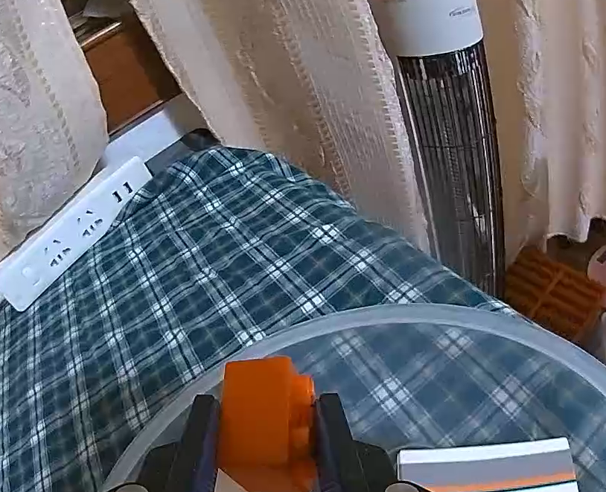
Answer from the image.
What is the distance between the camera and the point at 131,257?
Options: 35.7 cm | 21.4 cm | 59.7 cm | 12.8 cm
35.7 cm
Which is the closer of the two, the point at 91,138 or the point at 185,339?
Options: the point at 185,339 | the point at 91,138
the point at 185,339
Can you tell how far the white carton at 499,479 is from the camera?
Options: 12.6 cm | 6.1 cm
12.6 cm
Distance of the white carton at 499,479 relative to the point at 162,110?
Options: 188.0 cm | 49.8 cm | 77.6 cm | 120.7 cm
49.8 cm
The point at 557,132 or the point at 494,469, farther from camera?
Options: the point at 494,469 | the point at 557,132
the point at 557,132
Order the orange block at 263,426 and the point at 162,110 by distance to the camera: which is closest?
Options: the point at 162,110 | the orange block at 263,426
the orange block at 263,426
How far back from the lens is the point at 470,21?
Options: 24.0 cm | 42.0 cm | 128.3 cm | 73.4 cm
42.0 cm
